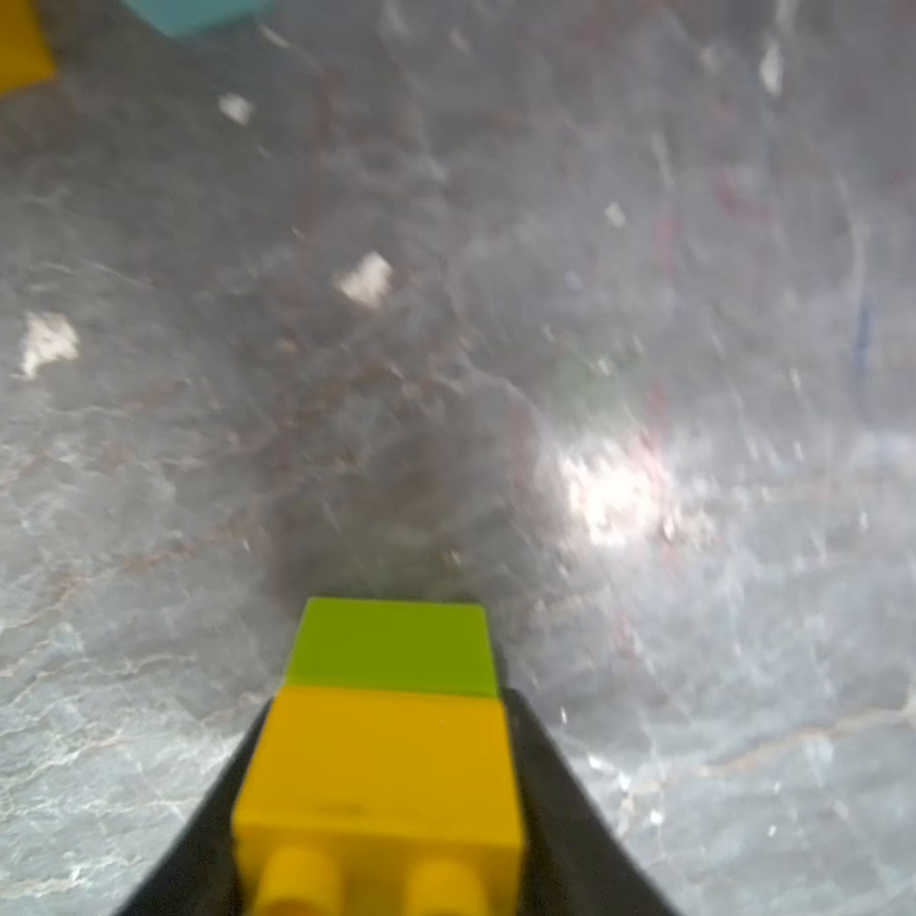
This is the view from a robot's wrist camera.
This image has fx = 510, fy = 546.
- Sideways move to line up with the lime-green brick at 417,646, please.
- right: 4 mm
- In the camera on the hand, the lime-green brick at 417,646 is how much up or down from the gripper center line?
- up: 24 mm
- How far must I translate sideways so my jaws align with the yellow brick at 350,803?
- left: 5 mm
